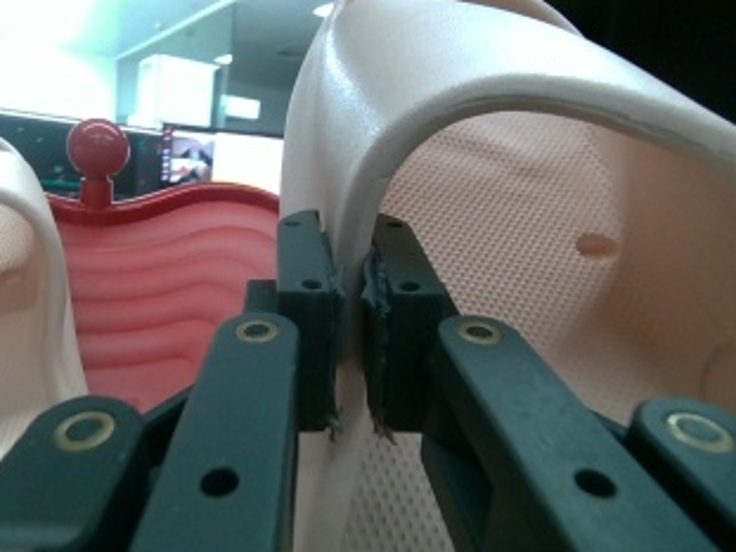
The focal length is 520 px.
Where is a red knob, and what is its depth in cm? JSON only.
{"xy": [98, 148], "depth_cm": 27.2}
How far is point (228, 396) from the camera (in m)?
0.063
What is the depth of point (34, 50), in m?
3.342
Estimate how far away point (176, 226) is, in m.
0.303
